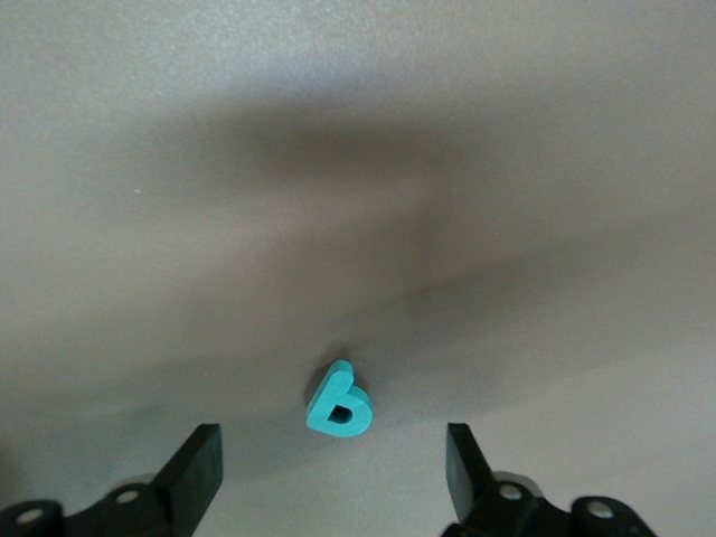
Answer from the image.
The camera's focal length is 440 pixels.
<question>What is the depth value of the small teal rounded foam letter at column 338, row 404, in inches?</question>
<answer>6.8 inches.</answer>
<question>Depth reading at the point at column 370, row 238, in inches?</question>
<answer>6.1 inches.</answer>
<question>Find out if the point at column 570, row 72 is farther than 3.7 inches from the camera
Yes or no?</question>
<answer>Yes.</answer>
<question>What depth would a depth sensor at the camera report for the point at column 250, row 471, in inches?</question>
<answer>7.6 inches.</answer>
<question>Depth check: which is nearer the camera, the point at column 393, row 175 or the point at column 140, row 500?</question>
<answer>The point at column 140, row 500.</answer>
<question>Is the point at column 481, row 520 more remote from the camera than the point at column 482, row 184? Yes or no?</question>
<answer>No.</answer>
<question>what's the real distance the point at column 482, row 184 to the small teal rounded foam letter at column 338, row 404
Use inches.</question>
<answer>3.9 inches.</answer>
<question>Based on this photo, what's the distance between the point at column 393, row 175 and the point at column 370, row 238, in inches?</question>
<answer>0.9 inches.</answer>
